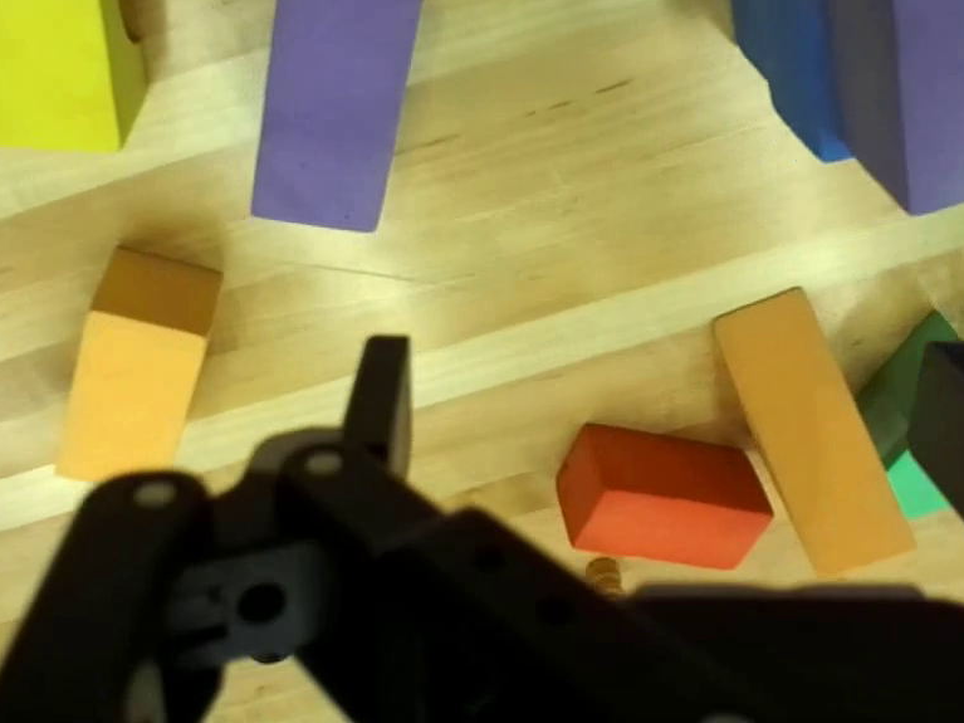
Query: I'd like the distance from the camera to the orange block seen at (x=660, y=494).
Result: The camera sees the orange block seen at (x=660, y=494) at a depth of 360 mm.
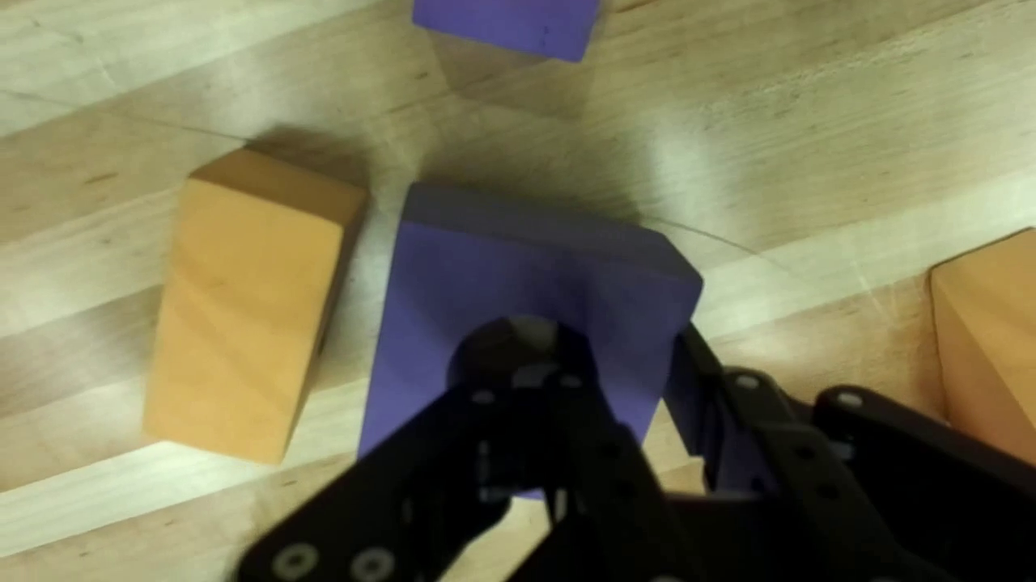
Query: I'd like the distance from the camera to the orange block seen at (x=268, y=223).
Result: The camera sees the orange block seen at (x=268, y=223) at a depth of 142 mm.
